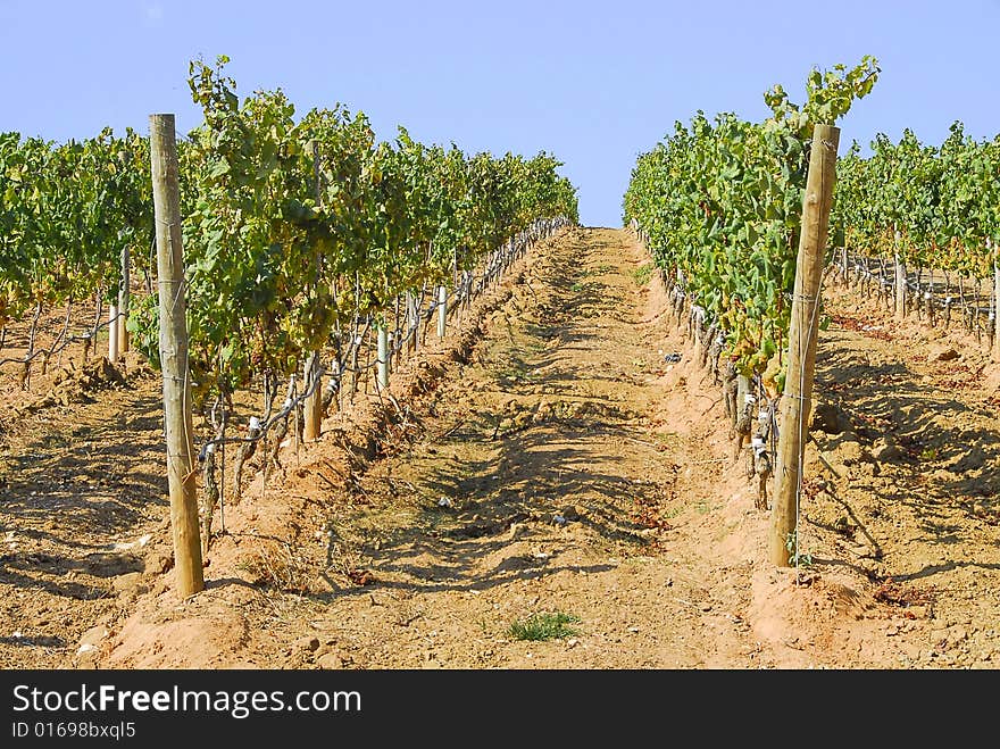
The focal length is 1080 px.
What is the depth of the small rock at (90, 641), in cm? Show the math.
Endpoints: (105, 625), (77, 654)
Physical span ≈ 29.3 cm
Span in the image = √((105 − 77)² + (654 − 625)²) = 40 px
Depth = focal length × physical span ÷ span in the image = 1080 × 29.3 ÷ 40 = 791.1 cm
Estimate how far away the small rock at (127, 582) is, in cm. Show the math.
Endpoints: (113, 586), (142, 580)
Physical span ≈ 24.7 cm
Span in the image = √((142 − 113)² + (586 − 580)²) = 30 px
Depth = focal length × physical span ÷ span in the image = 1080 × 24.7 ÷ 30 = 889.2 cm
